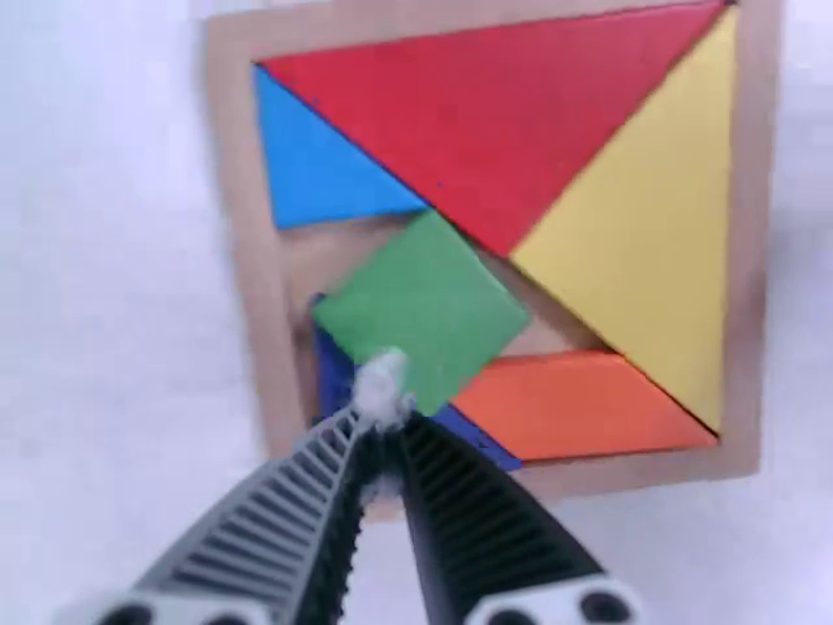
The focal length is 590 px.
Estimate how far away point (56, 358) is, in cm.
15.0
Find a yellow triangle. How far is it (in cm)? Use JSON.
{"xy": [651, 249], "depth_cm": 13.6}
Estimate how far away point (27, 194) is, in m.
0.141
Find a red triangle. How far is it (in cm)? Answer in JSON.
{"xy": [521, 117], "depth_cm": 12.9}
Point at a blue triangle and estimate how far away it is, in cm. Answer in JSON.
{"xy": [313, 169], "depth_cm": 13.3}
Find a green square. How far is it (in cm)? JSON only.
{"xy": [419, 310], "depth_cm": 13.8}
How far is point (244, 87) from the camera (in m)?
0.134
